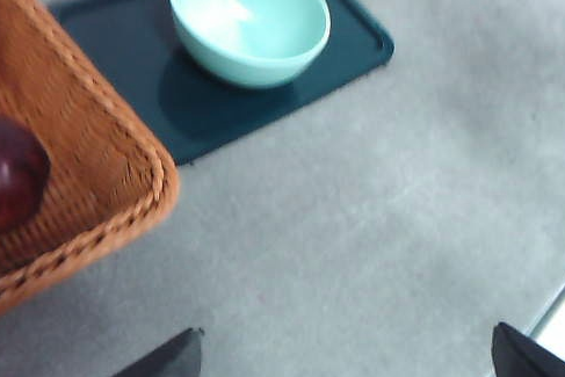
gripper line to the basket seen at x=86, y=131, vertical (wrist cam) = 0.5 cm up
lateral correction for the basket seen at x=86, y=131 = Left
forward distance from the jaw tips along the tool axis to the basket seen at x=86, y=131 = 21.6 cm
